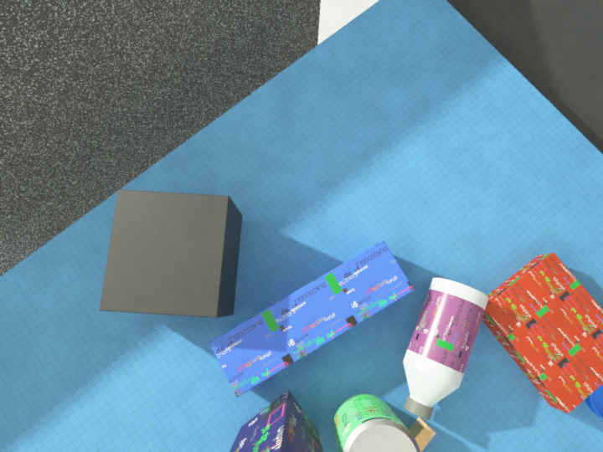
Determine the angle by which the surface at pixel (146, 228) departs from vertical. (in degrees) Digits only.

90

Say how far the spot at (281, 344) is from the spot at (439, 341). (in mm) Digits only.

172

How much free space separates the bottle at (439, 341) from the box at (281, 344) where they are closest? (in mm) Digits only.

23

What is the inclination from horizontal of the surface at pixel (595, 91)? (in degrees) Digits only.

90

